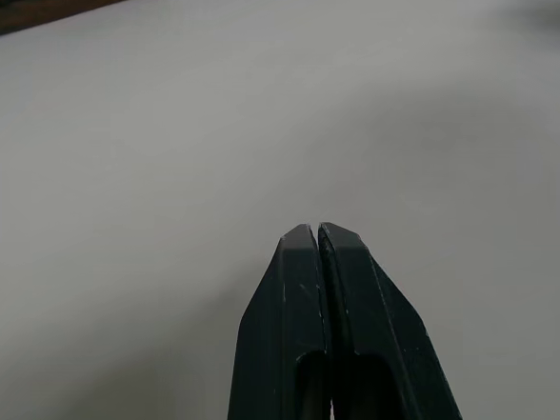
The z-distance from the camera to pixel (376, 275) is 0.071 m.
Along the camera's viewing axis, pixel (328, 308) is 0.070 m out.
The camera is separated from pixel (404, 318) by 0.065 m.
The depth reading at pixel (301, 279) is 0.069 m.
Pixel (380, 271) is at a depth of 0.073 m.
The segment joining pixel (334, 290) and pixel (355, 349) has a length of 0.013 m.
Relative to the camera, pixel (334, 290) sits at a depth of 0.070 m.
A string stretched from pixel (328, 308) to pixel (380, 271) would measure 0.013 m.
